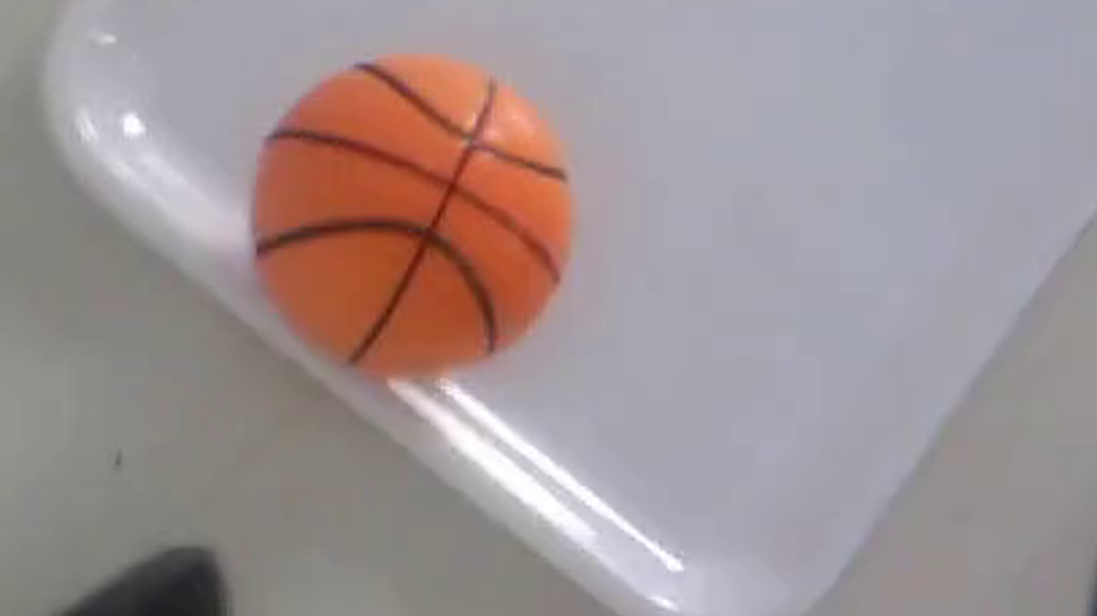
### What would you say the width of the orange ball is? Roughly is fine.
around 0.06 meters

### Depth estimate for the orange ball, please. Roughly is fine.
around 0.23 meters

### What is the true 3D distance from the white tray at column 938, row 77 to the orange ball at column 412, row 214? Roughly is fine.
around 0.14 meters

